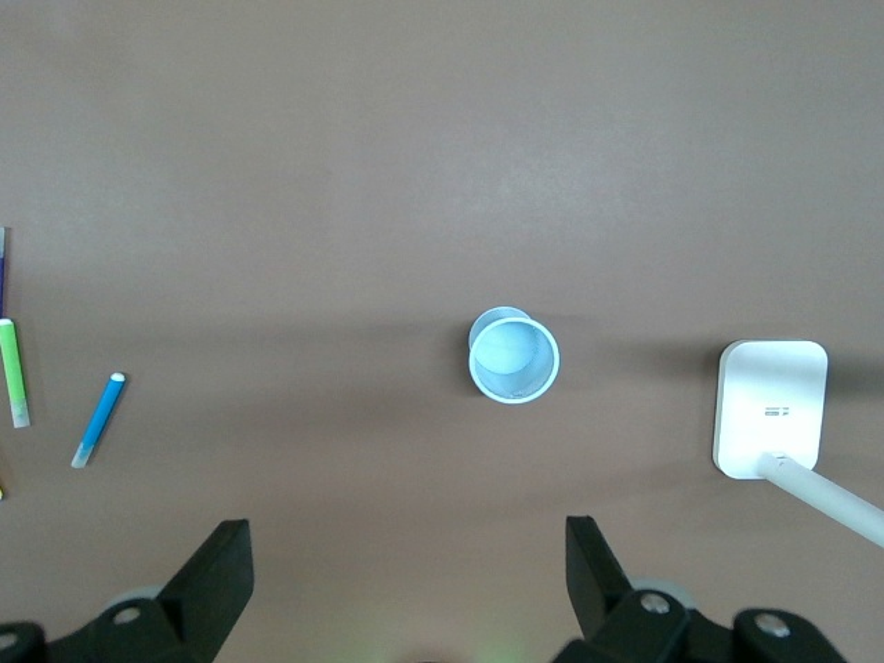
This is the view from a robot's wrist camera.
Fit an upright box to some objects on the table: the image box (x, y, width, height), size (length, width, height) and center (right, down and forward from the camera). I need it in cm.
1. light blue plastic cup: [468, 307, 91, 98]; [9.4, 8.9, 9.9]; [7.5, 2.1, 57.9] cm

